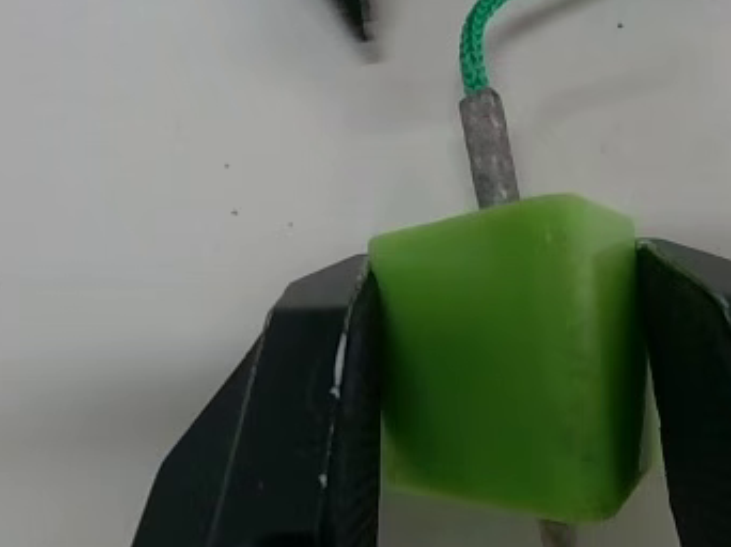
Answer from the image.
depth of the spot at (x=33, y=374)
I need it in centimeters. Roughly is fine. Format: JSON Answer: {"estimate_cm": 10}
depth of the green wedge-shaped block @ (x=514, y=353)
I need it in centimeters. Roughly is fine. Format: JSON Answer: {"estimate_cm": 8}
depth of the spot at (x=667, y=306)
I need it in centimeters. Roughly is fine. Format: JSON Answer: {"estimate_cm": 8}
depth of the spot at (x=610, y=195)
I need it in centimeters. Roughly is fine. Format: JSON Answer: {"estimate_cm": 10}
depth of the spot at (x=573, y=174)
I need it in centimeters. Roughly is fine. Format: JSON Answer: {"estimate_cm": 10}
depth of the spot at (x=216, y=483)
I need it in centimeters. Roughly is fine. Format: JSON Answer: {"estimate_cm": 6}
